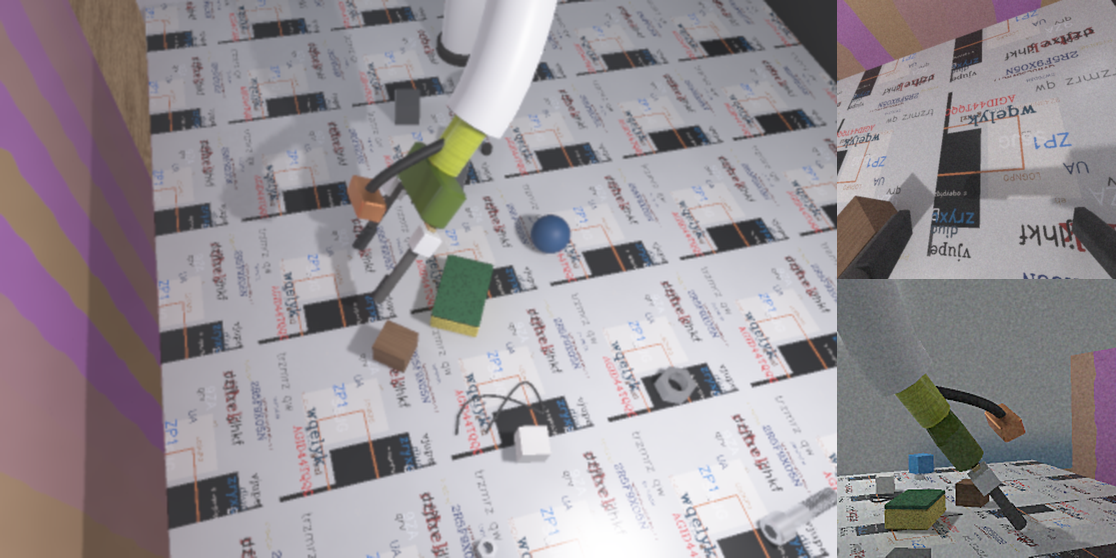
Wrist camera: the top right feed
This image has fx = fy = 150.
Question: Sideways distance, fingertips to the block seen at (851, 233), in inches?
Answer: left: 4.0 in

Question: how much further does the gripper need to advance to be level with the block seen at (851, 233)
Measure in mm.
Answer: 12 mm

